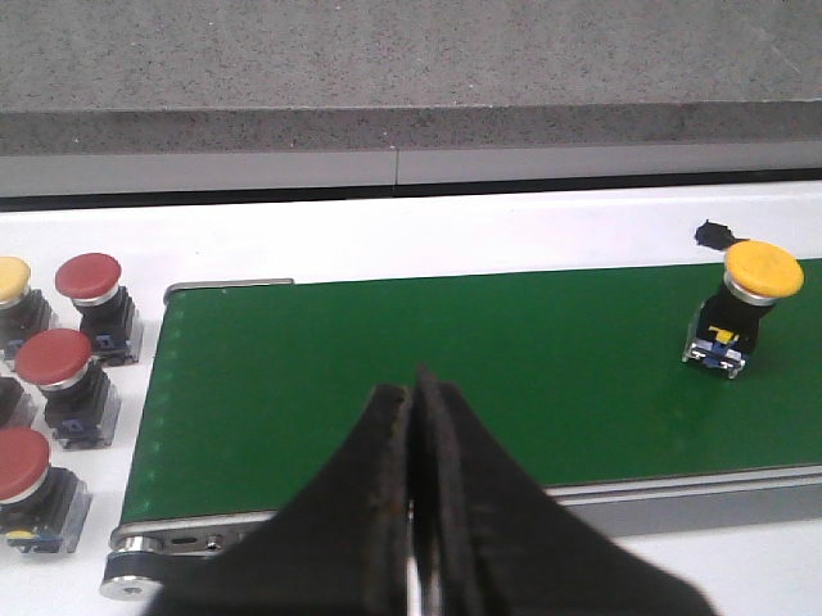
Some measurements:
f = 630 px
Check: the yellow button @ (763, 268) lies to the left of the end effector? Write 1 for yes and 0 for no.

0

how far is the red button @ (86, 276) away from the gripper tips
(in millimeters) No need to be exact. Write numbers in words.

Three hundred forty-four millimetres.

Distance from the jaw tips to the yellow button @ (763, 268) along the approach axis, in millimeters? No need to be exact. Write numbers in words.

Two hundred twenty-seven millimetres.

